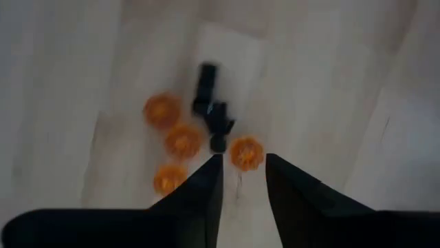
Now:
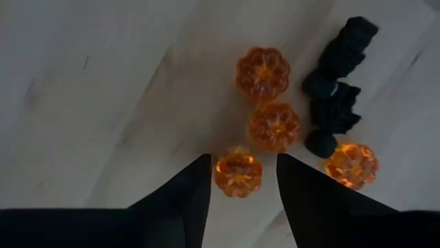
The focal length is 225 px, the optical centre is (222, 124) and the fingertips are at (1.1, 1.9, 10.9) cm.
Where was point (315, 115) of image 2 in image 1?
[208, 127]
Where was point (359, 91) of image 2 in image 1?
[227, 103]
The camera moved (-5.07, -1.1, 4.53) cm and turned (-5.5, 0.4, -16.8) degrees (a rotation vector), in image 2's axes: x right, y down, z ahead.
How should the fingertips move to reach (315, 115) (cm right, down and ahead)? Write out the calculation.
Same point in image 1: (208, 127)
Lens distortion: small
Corrected for the turn = (208, 127) rotated by (5.5, -0.4, 16.8) degrees = (209, 101)
Shift in x = 209 - 315 = -106 px
Pixels from centre = 209 - 222 = -13 px
Depth = (focal length * move right - pixels from centre * move ahead) / shift = (225 * (-5.07) - (-13) * 4.53) / (-106) = (-1140.75 - (-58.89)) / (-106) = -1081.86 / (-106) = 10.2 cm
Right of the camera = (x - centre x) * depth / focal length = (315 - 222) * 10.2 / 225 = 4.2 cm
Down from the camera = (y - centre y) * depth / focal length = (115 - 124) * 10.2 / 225 = -0.4 cm
Offset = (right, down, depth) - fingertips = (4.2, -0.4, 10.2) - (1.1, 1.9, 10.9) = (3.1, -2.3, -0.7) cm
If I closed now, would that point be between the fingertips? no
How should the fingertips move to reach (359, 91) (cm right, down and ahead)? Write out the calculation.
Same point in image 1: (227, 103)
Lens distortion: small
Corrected for the turn = (227, 103) rotated by (5.5, -0.4, 16.8) degrees = (235, 83)
Shift in x = 235 - 359 = -124 px
Pixels from centre = 235 - 222 = 13 px
Depth = (focal length * move right - pixels from centre * move ahead) / shift = (225 * (-5.07) - 13 * 4.53) / (-124) = (-1140.75 - 58.89) / (-124) = -1199.64 / (-124) = 9.7 cm
Right of the camera = (x - centre x) * depth / focal length = (359 - 222) * 9.7 / 225 = 5.9 cm
Down from the camera = (y - centre y) * depth / focal length = (91 - 124) * 9.7 / 225 = -1.4 cm
Offset = (right, down, depth) - fingertips = (5.9, -1.4, 9.7) - (1.1, 1.9, 10.9) = (4.8, -3.3, -1.2) cm
If I closed now, would that point be between the fingertips? no
